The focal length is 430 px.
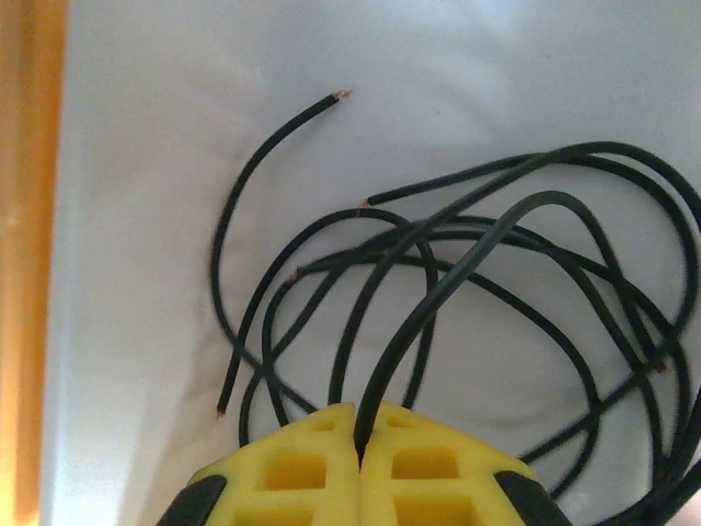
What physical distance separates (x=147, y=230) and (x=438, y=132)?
88 mm

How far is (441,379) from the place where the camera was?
13.5cm

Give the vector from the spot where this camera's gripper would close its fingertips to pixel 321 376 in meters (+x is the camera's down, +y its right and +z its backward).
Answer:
(0.003, -0.012, -0.051)

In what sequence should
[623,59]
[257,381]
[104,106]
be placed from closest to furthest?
[104,106]
[623,59]
[257,381]

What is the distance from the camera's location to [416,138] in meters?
0.134

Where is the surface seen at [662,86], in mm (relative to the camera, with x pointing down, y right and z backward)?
(-49, 86, -117)

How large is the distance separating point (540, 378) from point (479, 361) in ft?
0.060

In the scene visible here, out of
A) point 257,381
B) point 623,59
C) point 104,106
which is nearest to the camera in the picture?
point 104,106

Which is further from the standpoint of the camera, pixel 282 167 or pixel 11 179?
pixel 282 167

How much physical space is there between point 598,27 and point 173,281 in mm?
140

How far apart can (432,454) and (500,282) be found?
0.235ft

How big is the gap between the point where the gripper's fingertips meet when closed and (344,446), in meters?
0.023

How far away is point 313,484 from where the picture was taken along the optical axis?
73 millimetres

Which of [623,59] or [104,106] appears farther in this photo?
[623,59]

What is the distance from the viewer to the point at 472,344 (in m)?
0.133

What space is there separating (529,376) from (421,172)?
71 millimetres

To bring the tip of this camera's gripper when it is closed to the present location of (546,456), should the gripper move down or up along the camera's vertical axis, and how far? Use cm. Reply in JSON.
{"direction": "down", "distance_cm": 2.3}

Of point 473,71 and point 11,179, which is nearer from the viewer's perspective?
point 11,179

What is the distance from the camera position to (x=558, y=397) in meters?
0.127

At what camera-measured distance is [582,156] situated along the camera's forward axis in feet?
0.396

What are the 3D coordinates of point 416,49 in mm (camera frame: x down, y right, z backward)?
(-66, 20, -132)

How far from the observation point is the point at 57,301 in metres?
0.091

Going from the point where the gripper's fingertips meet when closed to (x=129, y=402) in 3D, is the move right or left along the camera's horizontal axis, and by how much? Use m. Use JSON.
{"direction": "left", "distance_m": 0.059}

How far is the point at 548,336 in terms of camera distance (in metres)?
0.127

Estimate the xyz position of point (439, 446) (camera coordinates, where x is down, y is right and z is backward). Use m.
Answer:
(0.030, 0.014, -0.071)

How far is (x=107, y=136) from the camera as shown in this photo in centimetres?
9.3

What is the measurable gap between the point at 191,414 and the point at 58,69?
0.329ft
